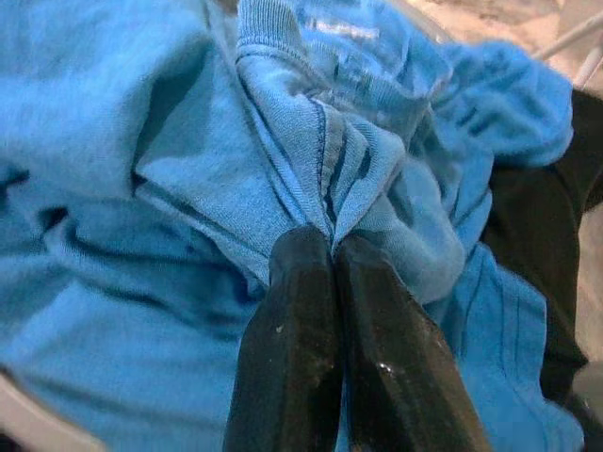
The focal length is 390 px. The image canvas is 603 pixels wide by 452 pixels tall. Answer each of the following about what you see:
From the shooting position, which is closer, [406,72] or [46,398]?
[46,398]

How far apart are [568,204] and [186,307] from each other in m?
0.189

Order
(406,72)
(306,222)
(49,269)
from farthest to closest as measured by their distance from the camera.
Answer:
(406,72), (49,269), (306,222)

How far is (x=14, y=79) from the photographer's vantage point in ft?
0.344

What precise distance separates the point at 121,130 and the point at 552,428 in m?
0.173

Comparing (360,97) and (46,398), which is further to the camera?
(360,97)

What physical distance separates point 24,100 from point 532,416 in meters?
0.194

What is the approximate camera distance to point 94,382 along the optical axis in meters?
0.115

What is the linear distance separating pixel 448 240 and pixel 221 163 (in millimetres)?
81

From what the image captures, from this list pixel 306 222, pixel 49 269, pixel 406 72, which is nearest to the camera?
pixel 306 222

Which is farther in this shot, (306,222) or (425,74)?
(425,74)

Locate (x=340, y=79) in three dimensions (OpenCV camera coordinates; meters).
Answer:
(0.014, -0.055, 0.145)

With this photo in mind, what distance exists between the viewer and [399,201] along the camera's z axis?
0.130 metres

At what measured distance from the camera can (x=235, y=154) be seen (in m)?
0.110

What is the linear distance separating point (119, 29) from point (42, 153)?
40mm

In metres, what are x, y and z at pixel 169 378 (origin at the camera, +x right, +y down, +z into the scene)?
(-0.041, 0.046, 0.117)

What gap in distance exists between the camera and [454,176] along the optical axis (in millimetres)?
182

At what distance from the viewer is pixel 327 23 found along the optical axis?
184 millimetres

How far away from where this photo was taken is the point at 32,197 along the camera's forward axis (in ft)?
0.393

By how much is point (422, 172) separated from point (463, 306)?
0.201 ft

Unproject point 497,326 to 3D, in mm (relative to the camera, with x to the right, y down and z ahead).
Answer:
(79, 41, 158)

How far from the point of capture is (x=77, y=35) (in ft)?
0.350

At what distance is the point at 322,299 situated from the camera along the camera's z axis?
68 mm
